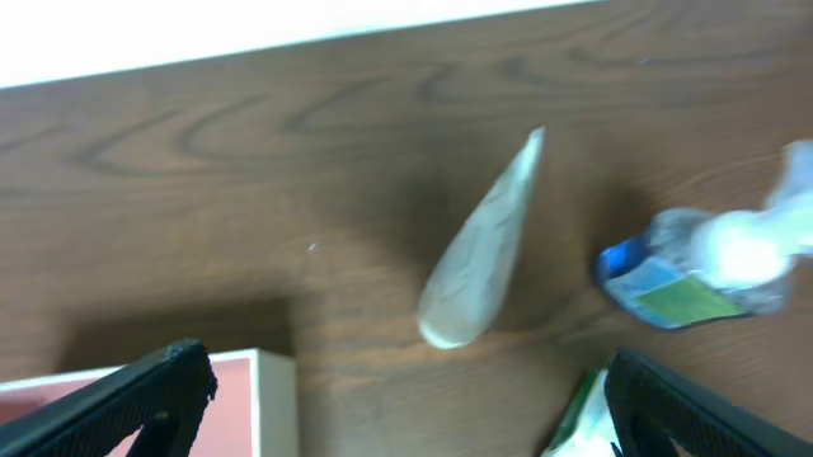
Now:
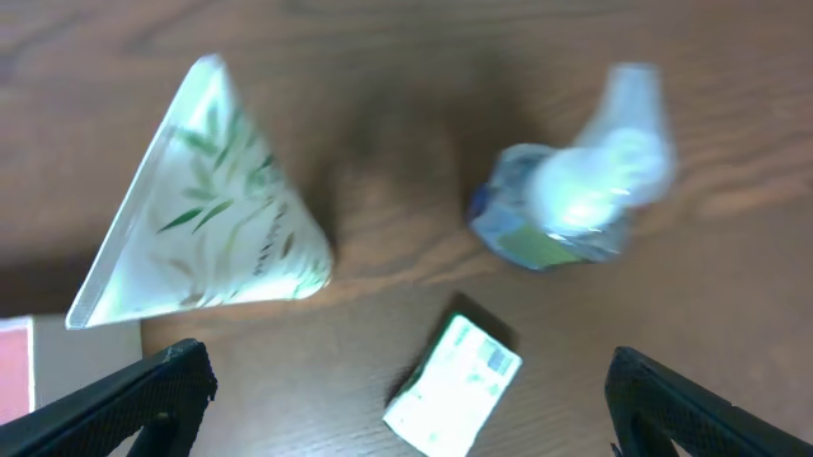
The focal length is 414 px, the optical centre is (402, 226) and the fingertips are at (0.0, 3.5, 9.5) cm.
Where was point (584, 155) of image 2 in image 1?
[765, 213]
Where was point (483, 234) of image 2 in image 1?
[619, 293]
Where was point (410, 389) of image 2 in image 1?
[564, 444]
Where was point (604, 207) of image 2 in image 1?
[779, 261]
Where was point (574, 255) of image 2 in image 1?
[738, 309]
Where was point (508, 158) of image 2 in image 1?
[665, 220]
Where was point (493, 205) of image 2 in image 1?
[648, 262]
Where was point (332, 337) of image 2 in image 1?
[477, 387]
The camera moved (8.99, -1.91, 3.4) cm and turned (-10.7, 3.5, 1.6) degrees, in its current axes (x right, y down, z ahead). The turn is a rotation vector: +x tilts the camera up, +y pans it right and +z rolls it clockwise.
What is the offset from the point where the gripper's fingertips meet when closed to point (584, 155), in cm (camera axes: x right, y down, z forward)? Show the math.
In image 1: (765, 213)
Lens distortion: small
Without the rotation = (765, 213) rotated by (10.7, -3.5, -1.6) degrees = (729, 127)
Disparity in x = 729 - 584 = 145 px
Pixels from centre = 729 - 402 = 327 px
Depth = (focal length × move right - pixels from centre × move ahead) / disparity = (414 × 8.99 - 327 × 3.4) / 145 = (3721.86 - 1111.8) / 145 = 2610.06 / 145 = 18.0 cm
Right of the camera = (x - centre x) × depth / focal length = (584 - 402) × 18.0 / 414 = 7.9 cm
Down from the camera = (y - centre y) × depth / focal length = (155 - 226) × 18.0 / 414 = -3.1 cm
From the fingertips = (right, down, depth) - fingertips = (7.9, -3.1, 18.0) - (0.0, 3.5, 9.5) = (7.9, -6.6, 8.5) cm
Between the fingers? no
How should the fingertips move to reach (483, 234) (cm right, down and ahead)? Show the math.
In image 1: (619, 293)
Lens distortion: small
Without the rotation = (619, 293) rotated by (10.7, -3.5, -1.6) degrees = (586, 209)
Disparity in x = 586 - 483 = 103 px
Pixels from centre = 586 - 402 = 184 px
Depth = (focal length × move right - pixels from centre × move ahead) / disparity = (414 × 8.99 - 184 × 3.4) / 103 = (3721.86 - 625.6) / 103 = 3096.26 / 103 = 30.1 cm
Right of the camera = (x - centre x) × depth / focal length = (483 - 402) × 30.1 / 414 = 5.9 cm
Down from the camera = (y - centre y) × depth / focal length = (234 - 226) × 30.1 / 414 = 0.6 cm
From the fingertips = (right, down, depth) - fingertips = (5.9, 0.6, 30.1) - (0.0, 3.5, 9.5) = (5.9, -2.9, 20.6) cm
Between the fingers? no
